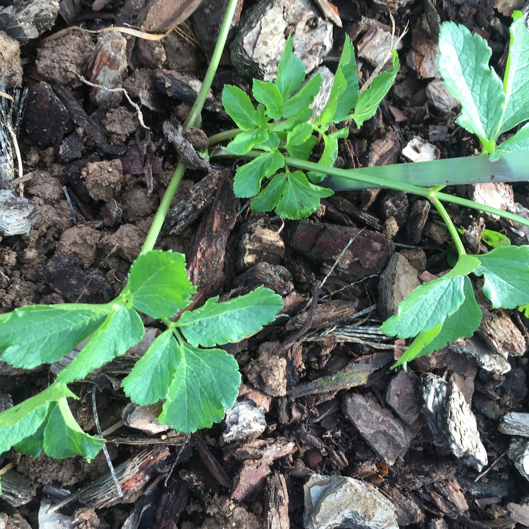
What does the dark brown bark chip @ (377, 427) measure lengthwise? No need to be exact. 5 cm
What does the piece of bark @ (212, 241) measure lengthwise? No need to be exact. 7 cm
What does the light gray bark piece @ (463, 429) measure lengthwise? No need to be exact. 5 cm
What does the green stem @ (448, 223) measure lengthwise? No need to be exact. 4 cm
How far into the scene is the dark brown bark chip @ (377, 427), counting from the camera? No need to be exact. 33 cm
